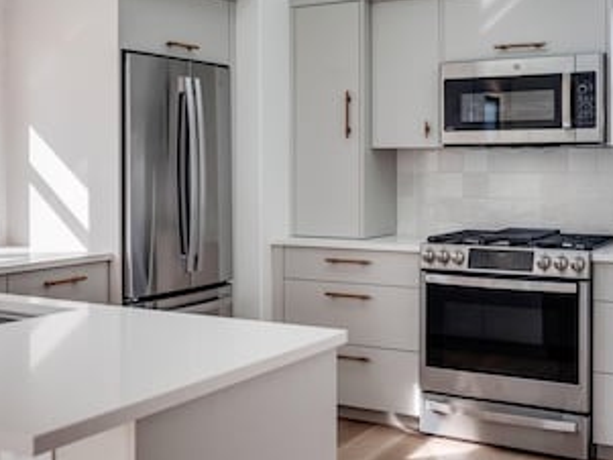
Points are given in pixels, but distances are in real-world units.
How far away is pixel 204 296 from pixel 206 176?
0.56m

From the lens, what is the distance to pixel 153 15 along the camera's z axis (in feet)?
13.2

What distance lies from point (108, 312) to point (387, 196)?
8.86 ft

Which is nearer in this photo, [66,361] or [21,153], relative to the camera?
[66,361]

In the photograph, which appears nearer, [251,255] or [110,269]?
[110,269]

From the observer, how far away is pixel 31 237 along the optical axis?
4169 millimetres

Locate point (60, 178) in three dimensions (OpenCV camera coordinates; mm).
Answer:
(-1065, -223, 4026)

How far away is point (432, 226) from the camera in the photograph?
16.1 ft

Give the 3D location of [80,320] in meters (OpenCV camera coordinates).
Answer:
(-0.53, 0.21, 2.22)

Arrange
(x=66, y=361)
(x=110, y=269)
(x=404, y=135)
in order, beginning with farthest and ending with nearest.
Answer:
(x=404, y=135), (x=110, y=269), (x=66, y=361)

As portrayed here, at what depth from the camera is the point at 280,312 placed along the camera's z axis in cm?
467

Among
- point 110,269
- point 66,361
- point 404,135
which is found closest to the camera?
point 66,361

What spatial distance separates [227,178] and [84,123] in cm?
84

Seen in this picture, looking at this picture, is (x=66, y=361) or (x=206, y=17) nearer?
(x=66, y=361)

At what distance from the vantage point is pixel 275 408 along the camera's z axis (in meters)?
1.97

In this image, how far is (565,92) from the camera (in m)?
4.13

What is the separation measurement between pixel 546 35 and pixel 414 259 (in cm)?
114

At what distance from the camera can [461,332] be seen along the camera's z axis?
420cm

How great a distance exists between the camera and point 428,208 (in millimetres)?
4899

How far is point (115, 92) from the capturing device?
12.5 feet

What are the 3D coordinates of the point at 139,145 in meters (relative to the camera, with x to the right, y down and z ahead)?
(-0.70, -0.36, 3.95)

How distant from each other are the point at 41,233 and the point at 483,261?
6.27 ft

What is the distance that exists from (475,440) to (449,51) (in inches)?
68.5
